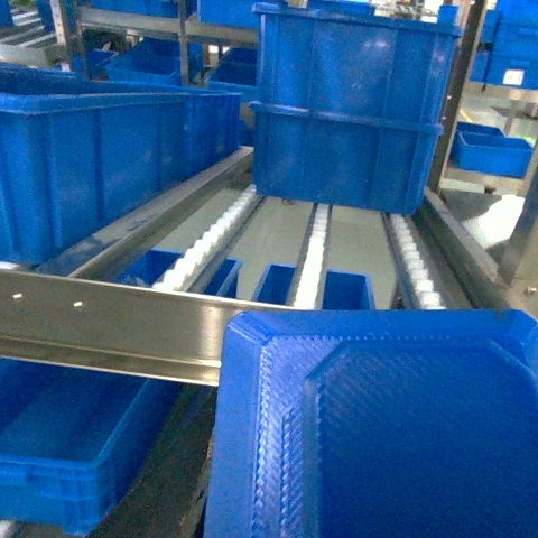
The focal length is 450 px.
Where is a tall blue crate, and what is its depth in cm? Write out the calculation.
Location: (350, 107)
Edge pixels: (255, 92), (439, 121)
Apparent size = sqrt((439 - 255)**2 + (121 - 92)**2) = 186 px
Physical size ~ 32.5 cm
Depth = focal length * physical size / apparent size = 450 * 32.5 / 186 = 78.6 cm
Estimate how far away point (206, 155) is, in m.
0.978
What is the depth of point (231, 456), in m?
0.064
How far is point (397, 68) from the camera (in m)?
0.759
